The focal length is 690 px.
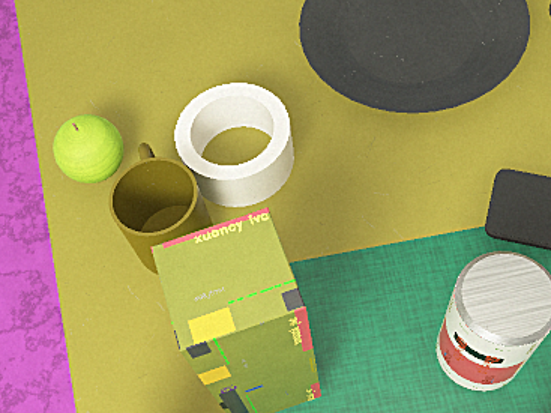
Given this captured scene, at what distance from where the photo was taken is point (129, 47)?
2.461 ft

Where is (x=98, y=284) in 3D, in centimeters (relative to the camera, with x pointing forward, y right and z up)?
(61.7, -16.0, -7.0)

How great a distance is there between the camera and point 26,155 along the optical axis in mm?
1590

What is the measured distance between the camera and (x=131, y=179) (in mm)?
584

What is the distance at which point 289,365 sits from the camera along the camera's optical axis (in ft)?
1.481

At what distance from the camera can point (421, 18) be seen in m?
0.722

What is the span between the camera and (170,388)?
56.3 centimetres

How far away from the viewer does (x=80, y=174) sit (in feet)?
2.079

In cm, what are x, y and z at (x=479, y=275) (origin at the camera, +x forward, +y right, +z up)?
(45.4, 13.3, -4.6)

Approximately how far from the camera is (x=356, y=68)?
2.286 feet

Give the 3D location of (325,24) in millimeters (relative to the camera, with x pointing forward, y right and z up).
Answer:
(721, 49, 183)

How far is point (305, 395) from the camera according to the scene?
1.735 ft
